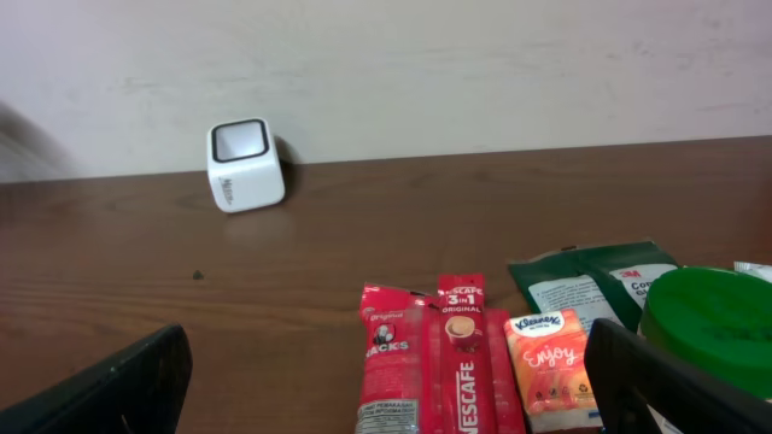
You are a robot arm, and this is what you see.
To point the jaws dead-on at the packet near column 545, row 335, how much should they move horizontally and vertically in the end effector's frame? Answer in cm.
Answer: right 10.8cm, then down 11.0cm
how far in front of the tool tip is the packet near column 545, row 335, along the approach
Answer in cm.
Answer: 13.2cm
